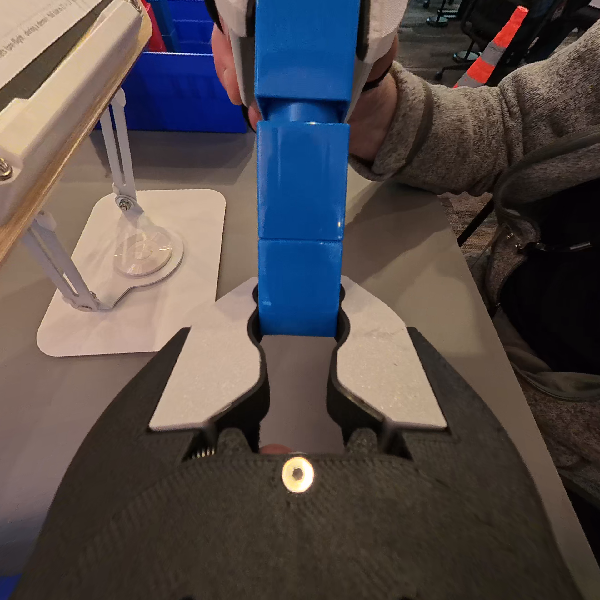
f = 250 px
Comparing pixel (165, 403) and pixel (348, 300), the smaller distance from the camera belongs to pixel (165, 403).
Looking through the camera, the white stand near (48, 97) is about 5 in away.
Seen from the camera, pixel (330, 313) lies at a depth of 4 in.
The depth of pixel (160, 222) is 12 in.
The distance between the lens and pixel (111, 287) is 11 in.
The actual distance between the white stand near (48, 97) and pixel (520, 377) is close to 17 in.
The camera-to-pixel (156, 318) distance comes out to 10 in.
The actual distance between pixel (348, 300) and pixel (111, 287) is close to 11 in.
